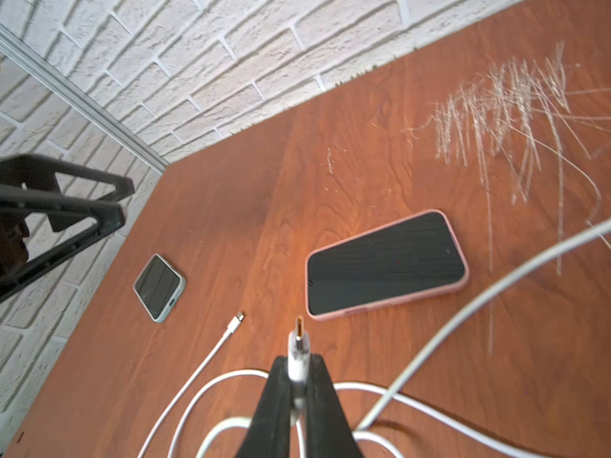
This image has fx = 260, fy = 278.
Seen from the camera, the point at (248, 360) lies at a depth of 29.0 centimeters.
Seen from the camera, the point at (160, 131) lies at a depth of 71.2 centimeters.
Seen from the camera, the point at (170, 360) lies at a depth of 36.0 centimeters.
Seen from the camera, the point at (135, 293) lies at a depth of 51.1 centimeters.
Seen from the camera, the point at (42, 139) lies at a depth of 61.0 centimeters.
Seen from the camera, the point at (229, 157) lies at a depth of 58.6 centimeters.
